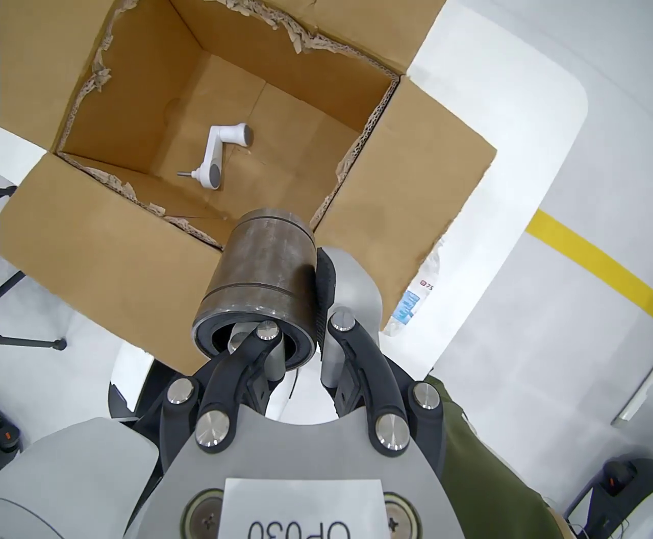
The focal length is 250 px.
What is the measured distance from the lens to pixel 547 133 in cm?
34.4

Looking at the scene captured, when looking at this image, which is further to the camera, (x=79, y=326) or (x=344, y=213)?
(x=79, y=326)

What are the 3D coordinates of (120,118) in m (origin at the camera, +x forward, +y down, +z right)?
(0.304, -0.193, -0.243)

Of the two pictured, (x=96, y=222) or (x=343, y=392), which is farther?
(x=96, y=222)

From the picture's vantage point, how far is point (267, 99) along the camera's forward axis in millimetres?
373

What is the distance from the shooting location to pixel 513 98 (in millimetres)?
341

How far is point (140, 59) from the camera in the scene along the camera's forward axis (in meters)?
0.29

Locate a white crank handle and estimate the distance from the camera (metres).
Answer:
[217,153], 0.369 metres

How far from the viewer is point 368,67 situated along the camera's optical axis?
21.7 cm

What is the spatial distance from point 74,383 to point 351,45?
1811mm

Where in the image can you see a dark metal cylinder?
[260, 271]

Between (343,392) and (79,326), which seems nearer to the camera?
(343,392)

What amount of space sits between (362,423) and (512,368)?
1361 millimetres

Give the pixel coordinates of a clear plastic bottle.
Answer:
(413, 301)

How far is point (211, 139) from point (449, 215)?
341 mm

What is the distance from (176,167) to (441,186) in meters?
0.39

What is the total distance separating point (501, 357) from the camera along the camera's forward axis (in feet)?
3.30

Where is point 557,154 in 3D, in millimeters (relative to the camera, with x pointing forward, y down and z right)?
(348, -180, 401)

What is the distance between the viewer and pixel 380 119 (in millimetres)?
221

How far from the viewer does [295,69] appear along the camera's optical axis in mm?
288
